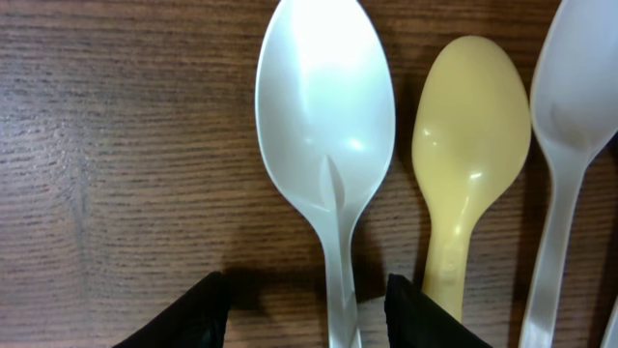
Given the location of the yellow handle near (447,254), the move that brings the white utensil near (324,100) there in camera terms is 1.5 inches right, 1.7 inches down and 0.5 inches forward.
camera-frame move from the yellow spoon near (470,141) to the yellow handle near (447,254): 0.1 inches left, 1.3 inches down and 0.3 inches forward
